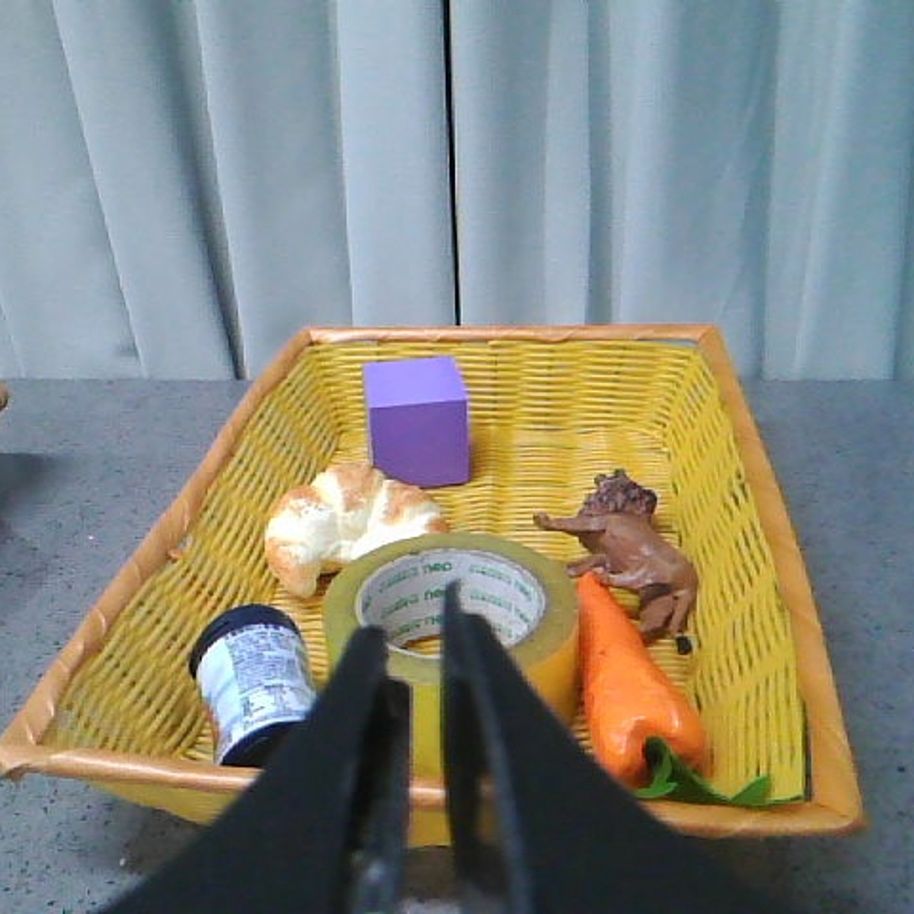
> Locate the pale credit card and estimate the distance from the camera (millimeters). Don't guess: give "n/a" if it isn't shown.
n/a
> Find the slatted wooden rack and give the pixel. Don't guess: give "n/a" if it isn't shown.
n/a
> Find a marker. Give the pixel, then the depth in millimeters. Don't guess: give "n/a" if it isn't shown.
n/a
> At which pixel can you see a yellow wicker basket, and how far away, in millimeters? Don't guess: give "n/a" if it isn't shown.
x=762, y=494, 440 mm
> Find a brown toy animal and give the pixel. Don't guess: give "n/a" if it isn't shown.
x=629, y=541
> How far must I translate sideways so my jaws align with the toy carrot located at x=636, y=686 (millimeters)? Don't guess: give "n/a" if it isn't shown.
Right: 85 mm
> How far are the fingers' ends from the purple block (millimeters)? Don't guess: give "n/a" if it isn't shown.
About 438 mm
